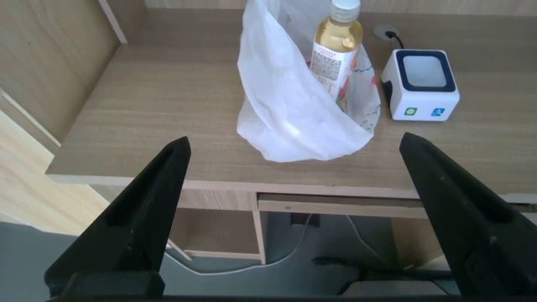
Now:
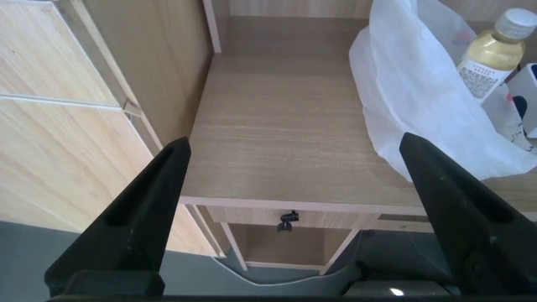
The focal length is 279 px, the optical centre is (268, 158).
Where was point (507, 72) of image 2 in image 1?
[346, 54]
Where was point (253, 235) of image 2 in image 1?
[194, 224]
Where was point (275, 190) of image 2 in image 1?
[140, 168]
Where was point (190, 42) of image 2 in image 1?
[84, 31]
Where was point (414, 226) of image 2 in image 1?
[299, 206]
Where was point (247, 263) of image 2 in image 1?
[187, 252]
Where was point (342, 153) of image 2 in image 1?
[213, 135]
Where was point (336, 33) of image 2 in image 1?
hidden
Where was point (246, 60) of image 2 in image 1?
[149, 50]
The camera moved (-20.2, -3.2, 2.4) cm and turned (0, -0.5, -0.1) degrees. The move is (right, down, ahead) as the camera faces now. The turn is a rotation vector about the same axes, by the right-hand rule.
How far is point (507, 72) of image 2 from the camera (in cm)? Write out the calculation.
In image 1: (346, 54)
Lens distortion: small
Without the rotation = (346, 54) rotated by (0, 0.5, 0.1) degrees = (349, 54)
Shift in x = 349 - 507 = -158 px
Pixels from centre = 349 - 268 = 81 px
Depth = (focal length * move right - pixels from centre * move ahead) / shift = (279 * (-20.2) - 81 * 2.4) / (-158) = (-5635.8 - 194.4) / (-158) = -5830.2 / (-158) = 36.9 cm
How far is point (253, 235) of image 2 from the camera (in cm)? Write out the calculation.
In image 1: (194, 224)
Lens distortion: small
Without the rotation = (194, 224) rotated by (0, 0.5, 0.1) degrees = (196, 224)
Shift in x = 196 - 253 = -57 px
Pixels from centre = 196 - 268 = -72 px
Depth = (focal length * move right - pixels from centre * move ahead) / shift = (279 * (-20.2) - (-72) * 2.4) / (-57) = (-5635.8 - (-172.8)) / (-57) = -5463 / (-57) = 95.8 cm
